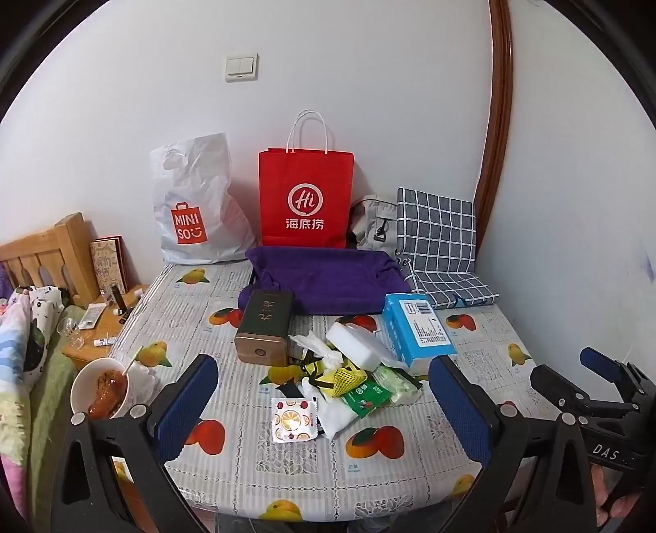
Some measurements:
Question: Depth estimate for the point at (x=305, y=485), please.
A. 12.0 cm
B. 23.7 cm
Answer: B

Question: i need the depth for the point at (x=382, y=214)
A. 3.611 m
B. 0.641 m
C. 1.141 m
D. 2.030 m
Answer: B

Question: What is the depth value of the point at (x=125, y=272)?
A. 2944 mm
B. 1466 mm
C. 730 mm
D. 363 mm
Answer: C

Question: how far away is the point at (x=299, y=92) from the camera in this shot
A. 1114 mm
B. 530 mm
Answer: B

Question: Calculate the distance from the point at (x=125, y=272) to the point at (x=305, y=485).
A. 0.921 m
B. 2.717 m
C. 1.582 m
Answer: A

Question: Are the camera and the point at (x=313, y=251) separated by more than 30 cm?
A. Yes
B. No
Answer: A

